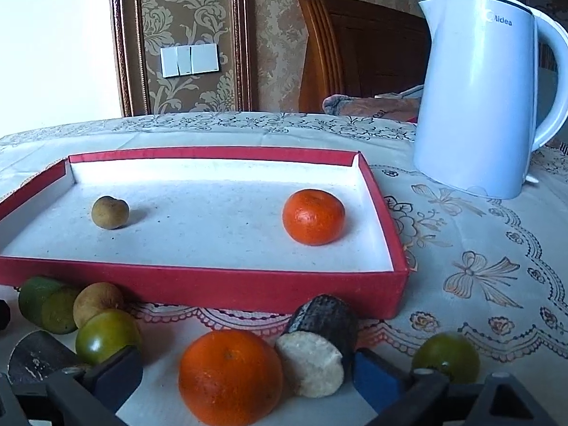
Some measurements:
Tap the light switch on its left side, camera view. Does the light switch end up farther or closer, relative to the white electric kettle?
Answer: closer
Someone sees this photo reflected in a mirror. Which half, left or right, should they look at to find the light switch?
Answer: right
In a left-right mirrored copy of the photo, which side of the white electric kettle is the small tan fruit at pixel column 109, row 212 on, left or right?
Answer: right
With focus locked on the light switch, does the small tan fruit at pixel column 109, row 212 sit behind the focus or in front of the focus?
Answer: in front of the focus
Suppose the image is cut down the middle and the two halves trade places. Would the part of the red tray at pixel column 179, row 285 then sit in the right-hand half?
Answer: yes
